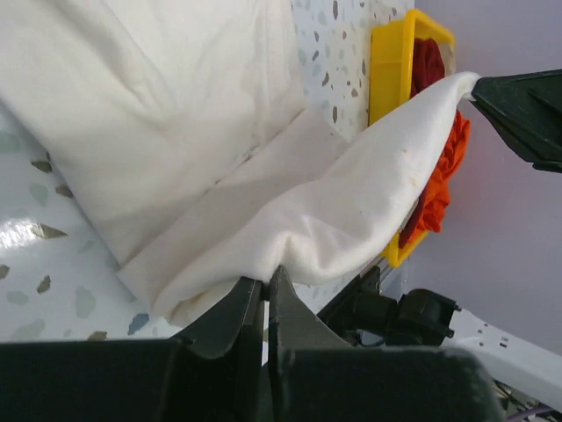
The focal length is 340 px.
> Seen from the camera, which is farther off, the cloth at (290, 211) or the surface at (182, 207)?
The surface at (182, 207)
> What distance separates the surface at (537, 269) from the camera? Answer in cm.
66.3 cm
> How far back from the surface at (22, 168) is the surface at (163, 156) along the optical axis? Answer in cm.
6.4 cm
> Taking 66 cm as the threshold, is the surface at (334, 15) beyond it from the camera?
No
